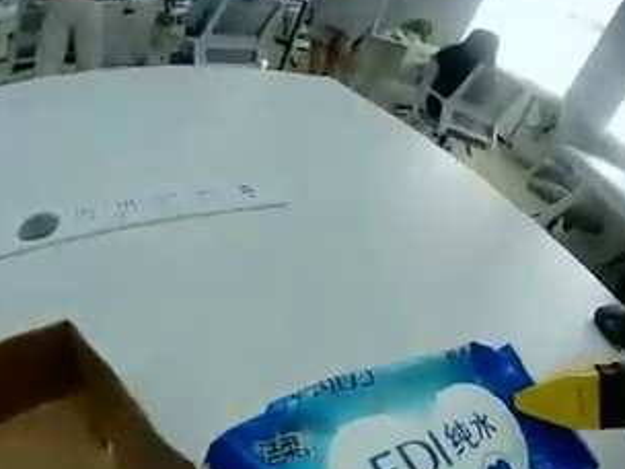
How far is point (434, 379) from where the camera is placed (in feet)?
0.593

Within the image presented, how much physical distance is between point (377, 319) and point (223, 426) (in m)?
0.159

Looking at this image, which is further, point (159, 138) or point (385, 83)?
point (385, 83)

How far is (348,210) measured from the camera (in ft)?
1.565

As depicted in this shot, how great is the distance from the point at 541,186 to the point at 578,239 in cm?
36.1

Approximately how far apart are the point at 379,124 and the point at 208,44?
1789 mm

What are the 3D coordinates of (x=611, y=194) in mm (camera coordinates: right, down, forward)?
(1286, -277, 1605)

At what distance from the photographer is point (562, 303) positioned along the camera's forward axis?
463 millimetres

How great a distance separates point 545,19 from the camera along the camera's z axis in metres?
3.670

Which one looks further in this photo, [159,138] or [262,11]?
[262,11]

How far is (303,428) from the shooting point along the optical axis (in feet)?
0.473

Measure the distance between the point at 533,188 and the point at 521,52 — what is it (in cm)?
253.5

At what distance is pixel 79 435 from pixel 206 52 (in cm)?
240.7

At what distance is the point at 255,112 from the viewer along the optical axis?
68.3cm

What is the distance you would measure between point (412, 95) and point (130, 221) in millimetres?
2749

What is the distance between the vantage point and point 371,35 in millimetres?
3123

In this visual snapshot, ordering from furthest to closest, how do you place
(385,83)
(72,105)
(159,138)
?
(385,83) > (72,105) > (159,138)

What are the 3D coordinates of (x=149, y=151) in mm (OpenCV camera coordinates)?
(-193, -110, 488)

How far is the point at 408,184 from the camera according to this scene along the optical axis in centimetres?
60.0

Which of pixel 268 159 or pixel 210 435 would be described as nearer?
pixel 210 435

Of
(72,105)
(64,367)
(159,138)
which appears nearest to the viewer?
(64,367)

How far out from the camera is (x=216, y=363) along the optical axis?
0.860ft

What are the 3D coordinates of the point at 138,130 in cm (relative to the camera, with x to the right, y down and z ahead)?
(-22.7, -15.0, 53.4)
